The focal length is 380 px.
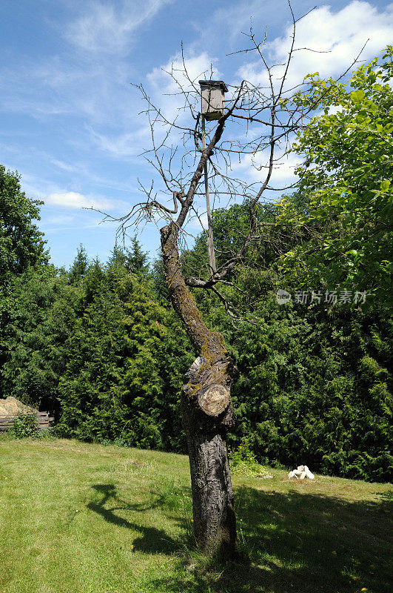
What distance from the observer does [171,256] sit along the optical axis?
4.64m

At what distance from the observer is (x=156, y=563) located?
4.11 m

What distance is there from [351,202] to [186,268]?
286 cm

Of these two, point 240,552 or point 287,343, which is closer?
point 240,552

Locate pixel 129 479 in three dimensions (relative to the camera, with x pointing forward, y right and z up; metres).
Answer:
(7.39, -1.30, -3.51)

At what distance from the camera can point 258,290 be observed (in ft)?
41.4

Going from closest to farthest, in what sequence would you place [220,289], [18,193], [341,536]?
1. [341,536]
2. [220,289]
3. [18,193]

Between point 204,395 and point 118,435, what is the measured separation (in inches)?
380

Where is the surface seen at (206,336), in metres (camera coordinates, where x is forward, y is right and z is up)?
(4.43, 0.11, -0.46)

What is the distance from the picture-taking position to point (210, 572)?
11.9 feet

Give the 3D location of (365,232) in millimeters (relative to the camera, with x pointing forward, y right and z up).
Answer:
(4828, 2124, 806)

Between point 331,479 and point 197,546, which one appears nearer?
point 197,546

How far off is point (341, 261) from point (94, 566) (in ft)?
15.4

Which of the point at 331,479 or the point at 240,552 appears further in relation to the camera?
the point at 331,479

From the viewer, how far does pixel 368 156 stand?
14.1ft

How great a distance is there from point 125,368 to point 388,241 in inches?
401

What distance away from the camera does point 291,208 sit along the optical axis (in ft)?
26.1

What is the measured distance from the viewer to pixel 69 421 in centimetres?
1332

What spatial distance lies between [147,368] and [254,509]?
632 centimetres

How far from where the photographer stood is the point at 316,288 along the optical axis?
10.2 meters

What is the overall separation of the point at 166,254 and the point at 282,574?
142 inches

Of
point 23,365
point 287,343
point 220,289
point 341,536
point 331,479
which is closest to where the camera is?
point 341,536

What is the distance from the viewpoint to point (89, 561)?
14.3 ft
